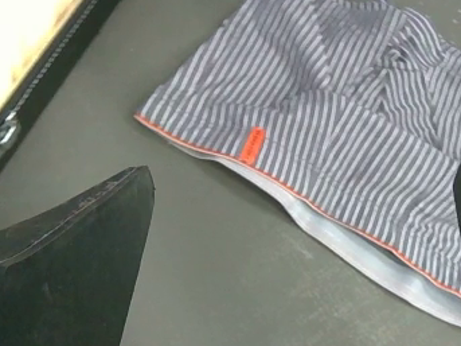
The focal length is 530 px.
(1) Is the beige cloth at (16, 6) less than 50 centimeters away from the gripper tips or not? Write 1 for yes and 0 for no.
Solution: 1
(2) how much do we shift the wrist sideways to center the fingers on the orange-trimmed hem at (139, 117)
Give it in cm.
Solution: 11.3 centimeters left
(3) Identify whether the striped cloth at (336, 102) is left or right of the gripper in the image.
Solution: Right
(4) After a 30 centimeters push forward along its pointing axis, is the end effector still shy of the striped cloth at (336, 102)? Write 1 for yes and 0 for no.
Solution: 0
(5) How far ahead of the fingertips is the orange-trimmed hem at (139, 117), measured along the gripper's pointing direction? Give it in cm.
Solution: About 15.0 centimeters
